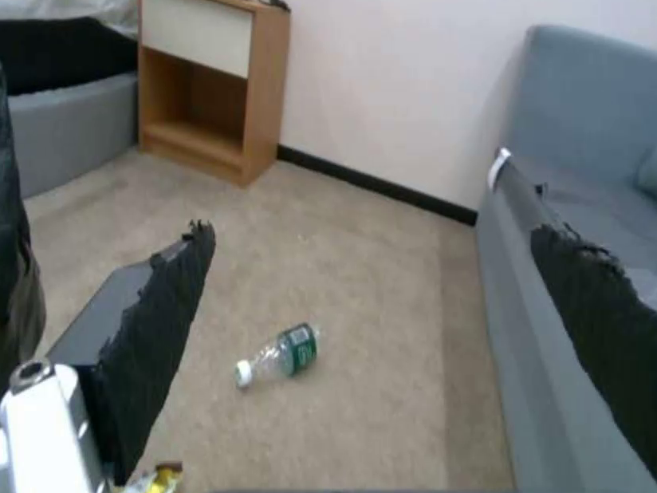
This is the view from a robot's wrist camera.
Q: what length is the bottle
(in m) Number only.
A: 0.159
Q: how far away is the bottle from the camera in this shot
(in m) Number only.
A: 0.717
